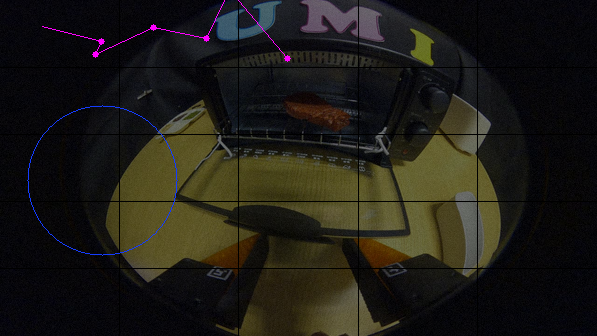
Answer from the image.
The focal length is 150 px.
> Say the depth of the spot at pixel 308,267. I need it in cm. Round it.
13
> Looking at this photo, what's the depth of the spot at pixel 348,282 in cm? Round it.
11
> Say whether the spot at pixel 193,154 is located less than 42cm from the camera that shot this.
yes
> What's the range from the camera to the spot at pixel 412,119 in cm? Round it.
14
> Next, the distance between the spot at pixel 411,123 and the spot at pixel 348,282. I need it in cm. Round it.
22
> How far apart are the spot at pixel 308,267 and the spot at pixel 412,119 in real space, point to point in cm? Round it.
23
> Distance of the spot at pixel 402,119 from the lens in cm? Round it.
15
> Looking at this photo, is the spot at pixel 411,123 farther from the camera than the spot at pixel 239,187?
no
